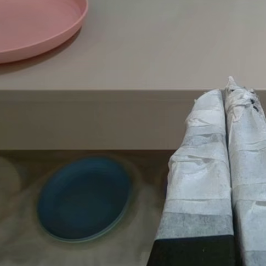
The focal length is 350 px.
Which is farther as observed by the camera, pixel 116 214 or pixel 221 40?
pixel 116 214

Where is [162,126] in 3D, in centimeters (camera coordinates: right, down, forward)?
(3.3, -0.7, 38.1)

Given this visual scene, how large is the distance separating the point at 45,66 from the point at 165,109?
5.41 inches

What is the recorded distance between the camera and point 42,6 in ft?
1.61

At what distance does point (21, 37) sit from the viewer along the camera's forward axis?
1.432ft

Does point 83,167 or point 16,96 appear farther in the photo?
point 83,167

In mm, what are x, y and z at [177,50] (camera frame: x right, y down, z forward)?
(52, -95, 398)

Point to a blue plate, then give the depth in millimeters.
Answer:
(84, 198), 764 millimeters

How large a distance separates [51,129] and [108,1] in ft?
0.68

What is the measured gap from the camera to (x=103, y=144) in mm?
412

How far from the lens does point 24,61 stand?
1.323 feet

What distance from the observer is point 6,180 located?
837 mm

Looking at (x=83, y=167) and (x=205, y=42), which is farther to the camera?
(x=83, y=167)

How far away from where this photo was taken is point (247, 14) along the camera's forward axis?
1.467 feet

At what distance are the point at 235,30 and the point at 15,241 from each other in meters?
0.58

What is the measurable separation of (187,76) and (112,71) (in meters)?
0.08

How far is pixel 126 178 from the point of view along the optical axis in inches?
29.54

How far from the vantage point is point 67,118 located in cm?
38.7
